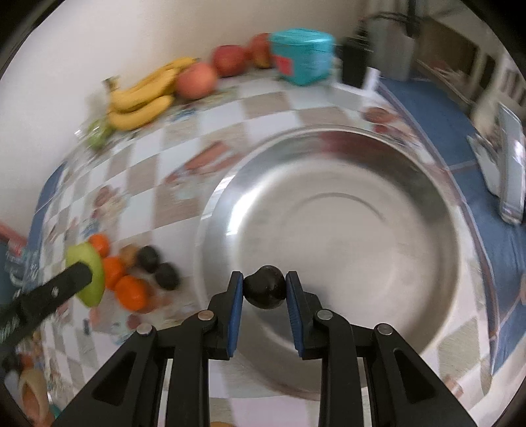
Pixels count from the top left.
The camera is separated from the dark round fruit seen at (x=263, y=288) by 111 millimetres.
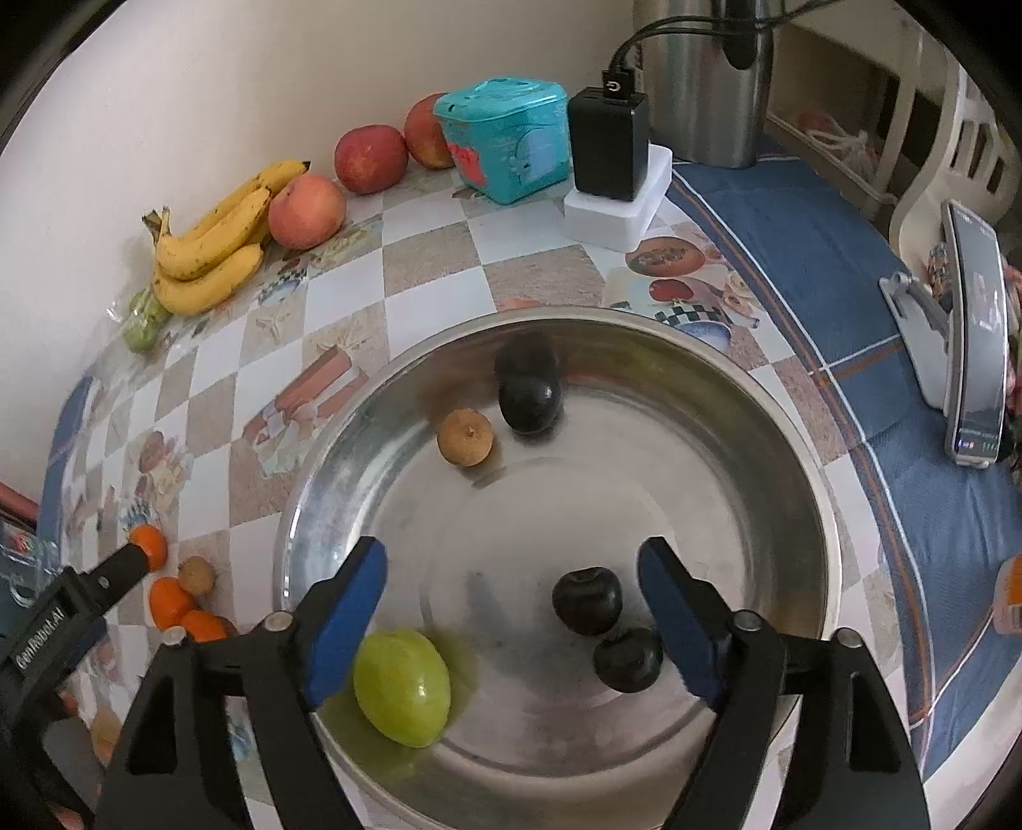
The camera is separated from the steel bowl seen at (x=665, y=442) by 166 millimetres.
